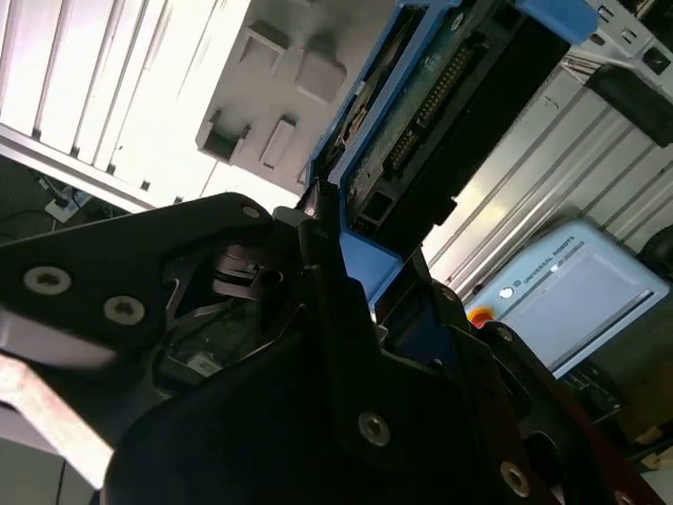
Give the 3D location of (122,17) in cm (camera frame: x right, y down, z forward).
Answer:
(-20.0, -22.1, 39.0)

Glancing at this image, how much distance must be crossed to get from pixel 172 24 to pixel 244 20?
0.070 m

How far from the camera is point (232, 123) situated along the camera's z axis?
439 millimetres

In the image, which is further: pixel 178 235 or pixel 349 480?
pixel 178 235

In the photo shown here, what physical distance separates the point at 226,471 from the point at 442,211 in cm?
9.1

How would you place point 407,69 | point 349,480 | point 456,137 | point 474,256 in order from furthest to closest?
point 474,256, point 407,69, point 456,137, point 349,480

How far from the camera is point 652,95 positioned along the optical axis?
0.290m

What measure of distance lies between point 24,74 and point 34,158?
3.54 inches

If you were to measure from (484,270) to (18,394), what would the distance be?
563mm

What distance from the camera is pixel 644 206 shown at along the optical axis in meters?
0.523

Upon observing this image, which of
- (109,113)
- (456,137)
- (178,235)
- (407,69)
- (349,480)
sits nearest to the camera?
(349,480)

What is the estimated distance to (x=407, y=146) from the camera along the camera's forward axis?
12.1 cm

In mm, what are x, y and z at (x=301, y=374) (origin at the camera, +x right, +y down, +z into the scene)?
(-6, 22, 75)

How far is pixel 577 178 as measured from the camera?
49.8 cm

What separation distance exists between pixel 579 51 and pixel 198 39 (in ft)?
1.106

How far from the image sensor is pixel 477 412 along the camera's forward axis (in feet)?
0.256

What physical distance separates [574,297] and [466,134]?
0.540 meters

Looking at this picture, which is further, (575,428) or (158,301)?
(575,428)

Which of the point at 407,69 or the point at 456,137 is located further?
the point at 407,69

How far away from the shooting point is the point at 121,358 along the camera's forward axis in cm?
6.2

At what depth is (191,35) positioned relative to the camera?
15.78 inches

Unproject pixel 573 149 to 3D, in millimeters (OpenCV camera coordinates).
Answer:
(276, -116, 478)

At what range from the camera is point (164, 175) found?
479 millimetres
